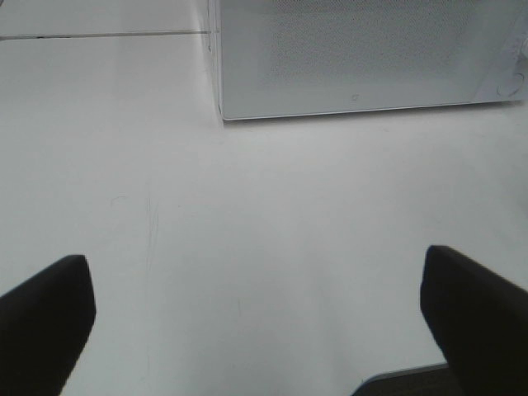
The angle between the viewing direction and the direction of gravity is 39 degrees.
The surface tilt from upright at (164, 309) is 90 degrees.
